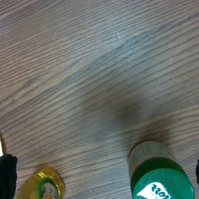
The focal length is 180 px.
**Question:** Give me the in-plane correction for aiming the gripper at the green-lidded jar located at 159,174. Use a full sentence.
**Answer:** In the wrist camera view, aligning the jaws with the green-lidded jar located at 159,174 takes a move of 1.9 inches to the right and 2.9 inches down.

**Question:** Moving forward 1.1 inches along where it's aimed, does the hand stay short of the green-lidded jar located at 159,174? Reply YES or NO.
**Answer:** YES.

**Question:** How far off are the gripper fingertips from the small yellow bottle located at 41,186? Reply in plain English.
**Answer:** Straight-line range from the fingertips to the small yellow bottle located at 41,186: 7.3 inches.

